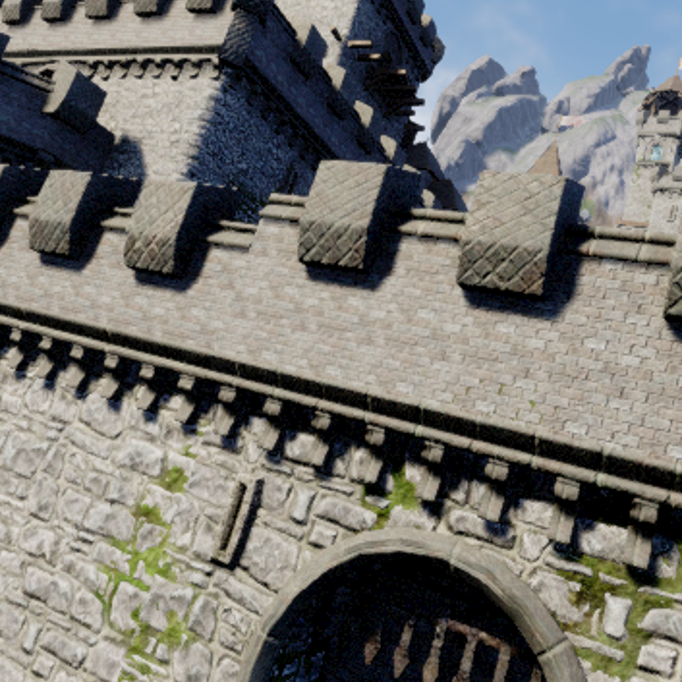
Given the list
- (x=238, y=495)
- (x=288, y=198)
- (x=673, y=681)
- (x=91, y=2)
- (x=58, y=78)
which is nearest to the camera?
(x=673, y=681)

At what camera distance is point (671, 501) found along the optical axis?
7.32m

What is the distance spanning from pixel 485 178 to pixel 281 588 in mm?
7149

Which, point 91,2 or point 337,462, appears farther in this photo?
point 91,2

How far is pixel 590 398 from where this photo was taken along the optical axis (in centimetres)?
805

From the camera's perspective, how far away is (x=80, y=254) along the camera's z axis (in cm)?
1396

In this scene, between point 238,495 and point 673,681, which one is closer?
point 673,681

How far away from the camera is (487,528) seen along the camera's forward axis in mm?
8756

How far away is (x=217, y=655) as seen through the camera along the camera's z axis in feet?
33.8

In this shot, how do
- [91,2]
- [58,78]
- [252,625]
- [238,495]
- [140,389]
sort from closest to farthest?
[252,625], [238,495], [140,389], [58,78], [91,2]

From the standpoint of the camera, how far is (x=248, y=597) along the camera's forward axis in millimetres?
10328

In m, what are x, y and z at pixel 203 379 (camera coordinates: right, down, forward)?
(-2.37, 0.67, 11.61)

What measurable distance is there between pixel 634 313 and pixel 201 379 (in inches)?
297

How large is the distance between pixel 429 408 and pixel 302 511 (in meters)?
2.85

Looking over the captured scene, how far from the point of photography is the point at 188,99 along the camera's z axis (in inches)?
962

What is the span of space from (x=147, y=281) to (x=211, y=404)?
2927 mm

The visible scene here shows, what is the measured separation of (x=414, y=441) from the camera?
967 cm

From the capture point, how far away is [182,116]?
24.3 metres

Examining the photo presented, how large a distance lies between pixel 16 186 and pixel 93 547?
28.9 feet

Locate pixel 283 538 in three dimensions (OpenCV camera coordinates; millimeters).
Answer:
(-855, 3161, 10322)

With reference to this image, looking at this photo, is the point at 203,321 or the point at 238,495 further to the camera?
the point at 203,321

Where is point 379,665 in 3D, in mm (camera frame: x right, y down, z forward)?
(786, 5913, 11518)

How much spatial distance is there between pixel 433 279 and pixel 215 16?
19889 millimetres
